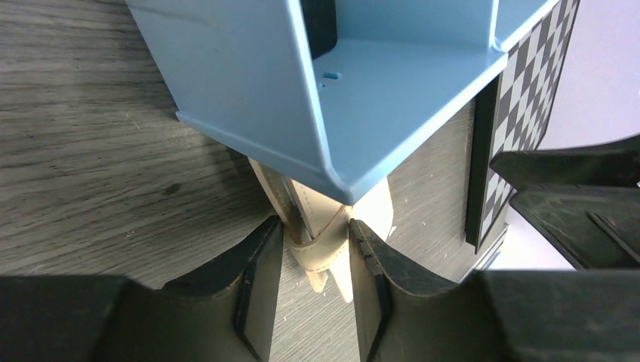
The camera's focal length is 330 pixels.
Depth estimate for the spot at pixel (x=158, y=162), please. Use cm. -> 10.8cm
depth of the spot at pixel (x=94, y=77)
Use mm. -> 88mm
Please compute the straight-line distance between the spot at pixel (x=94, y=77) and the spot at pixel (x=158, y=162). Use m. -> 0.031m
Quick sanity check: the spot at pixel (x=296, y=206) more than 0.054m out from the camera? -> yes
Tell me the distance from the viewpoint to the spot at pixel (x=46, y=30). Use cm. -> 7.8cm
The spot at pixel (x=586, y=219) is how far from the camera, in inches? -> 6.6in
